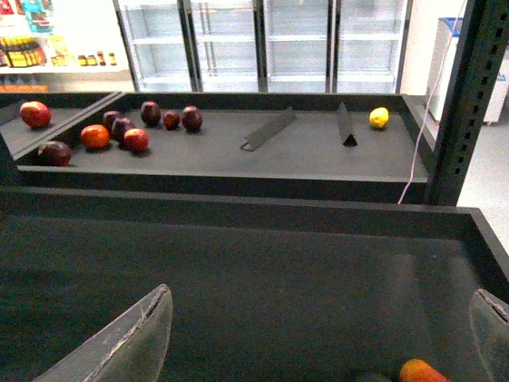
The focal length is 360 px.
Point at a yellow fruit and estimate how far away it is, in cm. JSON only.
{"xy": [379, 115], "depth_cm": 133.7}
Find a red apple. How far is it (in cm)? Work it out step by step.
Pixel: (34, 112)
Edges: (35, 101), (35, 127)
Apparent span = 127 − 101 = 26 px
Actual span ≈ 10.2 cm
Distance from the camera = focal length × actual span / apparent span = 360 × 10.2 / 26 = 141.2 cm
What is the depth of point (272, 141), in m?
1.264
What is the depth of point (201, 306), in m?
0.638
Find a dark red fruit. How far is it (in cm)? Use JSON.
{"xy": [55, 153], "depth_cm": 109.5}
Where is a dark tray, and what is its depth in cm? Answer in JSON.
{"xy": [299, 294], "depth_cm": 66.1}
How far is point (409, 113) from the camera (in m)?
1.328
